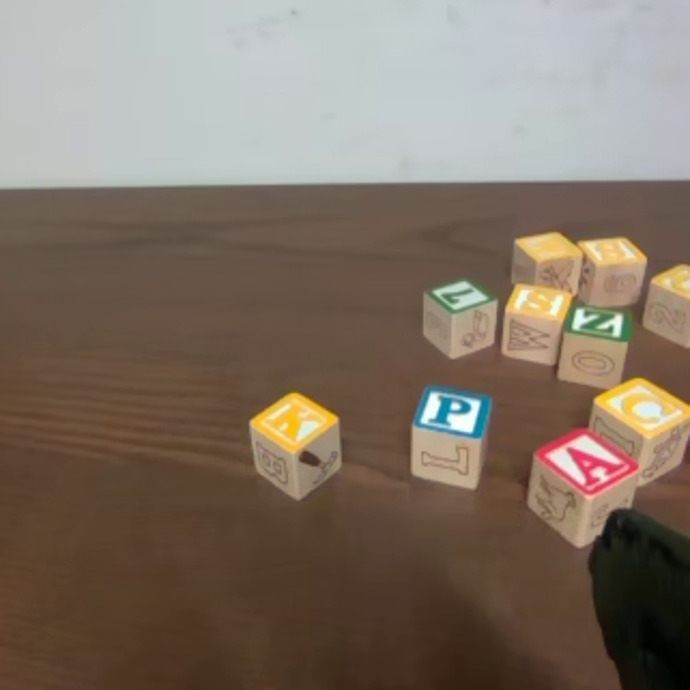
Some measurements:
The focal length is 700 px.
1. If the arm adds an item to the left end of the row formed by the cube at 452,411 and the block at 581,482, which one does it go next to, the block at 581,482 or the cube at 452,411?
the cube
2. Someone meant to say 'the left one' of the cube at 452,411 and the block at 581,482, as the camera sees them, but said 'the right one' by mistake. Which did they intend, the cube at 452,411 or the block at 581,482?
the cube
